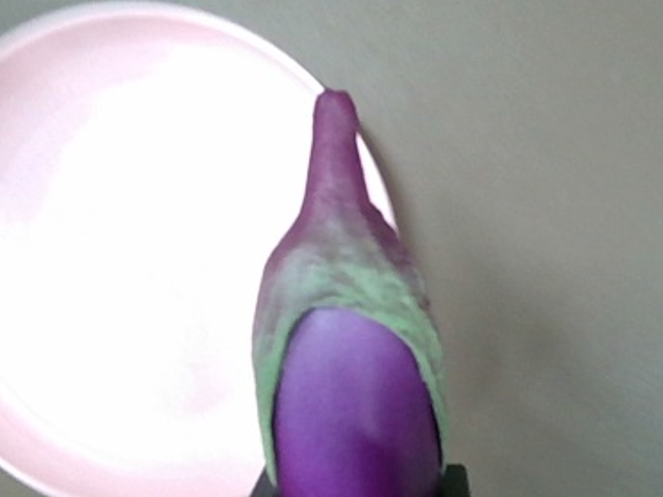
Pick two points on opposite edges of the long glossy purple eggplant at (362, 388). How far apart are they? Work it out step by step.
Actual size ≈ 3.4 cm
Opposite edges: (257, 392), (438, 386)
Size in pixels = √((438 - 257)² + (392 - 386)²) = 181 px
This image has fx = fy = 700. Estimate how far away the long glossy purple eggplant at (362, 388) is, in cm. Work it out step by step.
Depth = focal length × actual size / size in pixels = 700 × 3.4 / 181 = 13.1 cm
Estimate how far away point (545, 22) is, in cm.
27.5
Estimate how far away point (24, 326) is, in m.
0.288
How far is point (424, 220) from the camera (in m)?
0.285
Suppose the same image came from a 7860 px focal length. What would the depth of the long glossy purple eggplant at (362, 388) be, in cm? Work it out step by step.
Depth = focal length × actual size / size in pixels = 7860 × 3.4 / 181 = 147.6 cm
